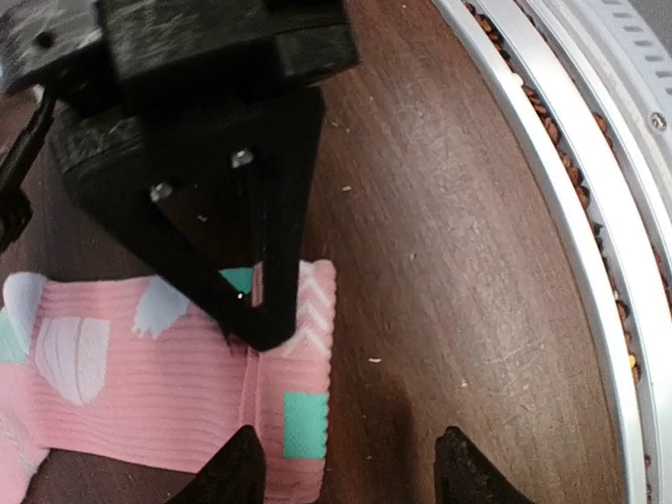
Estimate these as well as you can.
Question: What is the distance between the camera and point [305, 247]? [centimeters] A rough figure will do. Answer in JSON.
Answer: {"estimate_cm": 13}

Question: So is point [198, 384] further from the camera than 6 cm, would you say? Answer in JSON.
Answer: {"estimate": true}

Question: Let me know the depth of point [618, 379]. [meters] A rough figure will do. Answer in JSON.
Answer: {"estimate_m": 0.11}

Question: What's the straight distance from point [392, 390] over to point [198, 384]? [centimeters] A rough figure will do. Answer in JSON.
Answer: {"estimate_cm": 7}

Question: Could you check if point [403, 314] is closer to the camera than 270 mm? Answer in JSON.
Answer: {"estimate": true}

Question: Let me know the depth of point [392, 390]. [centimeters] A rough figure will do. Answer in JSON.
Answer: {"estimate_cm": 12}

